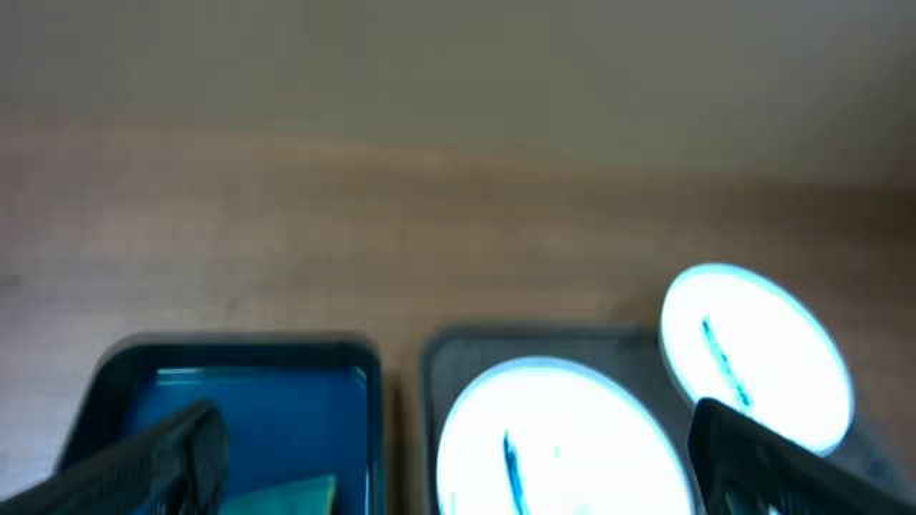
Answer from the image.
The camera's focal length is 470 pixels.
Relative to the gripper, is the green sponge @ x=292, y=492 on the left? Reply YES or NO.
YES
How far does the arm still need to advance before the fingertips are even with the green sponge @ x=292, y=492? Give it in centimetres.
12.1 cm
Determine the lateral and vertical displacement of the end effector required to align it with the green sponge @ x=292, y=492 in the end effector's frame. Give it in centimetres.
left 10.3 cm, down 18.3 cm
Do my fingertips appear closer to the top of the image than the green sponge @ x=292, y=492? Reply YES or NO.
YES
